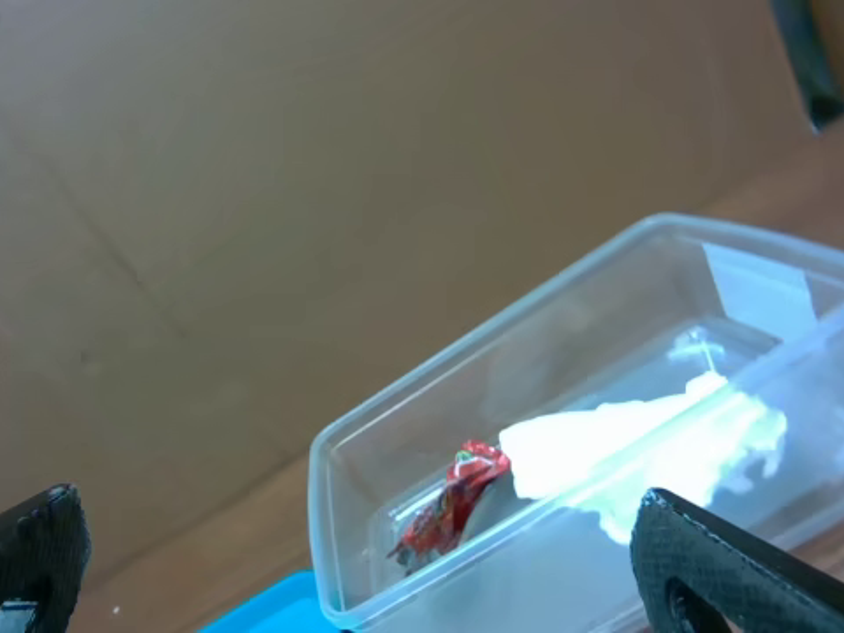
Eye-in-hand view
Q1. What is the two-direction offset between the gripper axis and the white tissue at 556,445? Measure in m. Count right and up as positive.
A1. 0.138, -0.179

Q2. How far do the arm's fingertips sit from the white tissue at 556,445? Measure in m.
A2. 0.340

